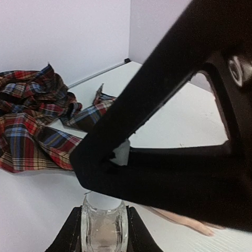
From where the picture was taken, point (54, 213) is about 26.8 cm away.
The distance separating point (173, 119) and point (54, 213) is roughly 37.2 cm.
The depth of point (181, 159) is 7.0 cm.
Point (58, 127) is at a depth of 42.9 cm.
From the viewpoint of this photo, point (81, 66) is 62.6 cm away.
